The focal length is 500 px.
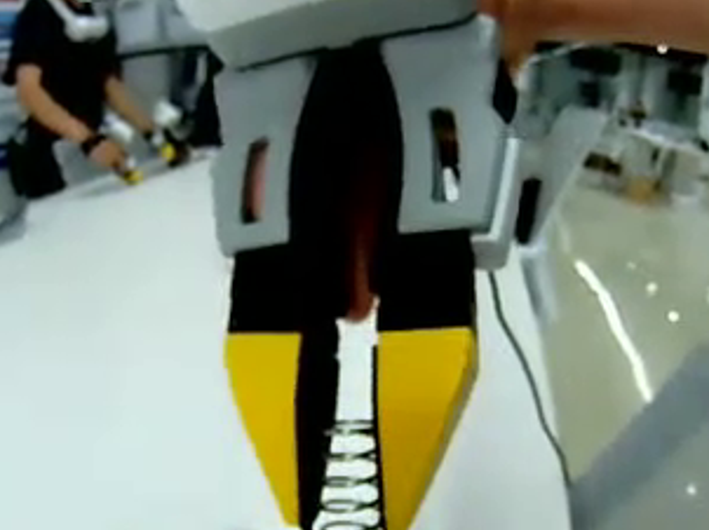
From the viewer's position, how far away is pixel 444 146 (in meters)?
0.122

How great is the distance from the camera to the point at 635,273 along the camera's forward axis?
3010mm

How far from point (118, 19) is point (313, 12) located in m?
2.910

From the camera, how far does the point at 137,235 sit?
2.846 ft

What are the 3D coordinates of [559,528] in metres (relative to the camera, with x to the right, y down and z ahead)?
(0.151, 0.187, 0.301)

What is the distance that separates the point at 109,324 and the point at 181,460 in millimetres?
268

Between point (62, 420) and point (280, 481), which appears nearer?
point (280, 481)

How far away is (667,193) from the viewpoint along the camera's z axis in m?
4.748

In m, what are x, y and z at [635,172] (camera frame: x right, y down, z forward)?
(3.069, -1.066, 4.796)

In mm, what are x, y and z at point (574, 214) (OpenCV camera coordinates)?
(1933, -470, 4092)

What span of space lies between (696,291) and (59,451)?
349.7 centimetres

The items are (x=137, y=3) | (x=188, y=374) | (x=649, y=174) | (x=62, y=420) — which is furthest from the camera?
(x=649, y=174)

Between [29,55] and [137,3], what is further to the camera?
[137,3]

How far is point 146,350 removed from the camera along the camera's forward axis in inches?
20.03

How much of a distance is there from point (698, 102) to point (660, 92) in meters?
0.515

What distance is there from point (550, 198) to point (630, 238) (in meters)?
3.036

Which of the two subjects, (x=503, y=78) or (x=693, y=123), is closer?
(x=503, y=78)

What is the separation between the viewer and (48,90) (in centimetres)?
115.4

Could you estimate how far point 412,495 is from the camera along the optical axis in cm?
9.8

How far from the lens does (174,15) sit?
2315 millimetres

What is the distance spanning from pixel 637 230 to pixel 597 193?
1143mm

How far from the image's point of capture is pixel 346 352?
0.525 metres

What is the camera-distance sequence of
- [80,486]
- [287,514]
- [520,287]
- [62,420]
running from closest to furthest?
[287,514] → [80,486] → [62,420] → [520,287]
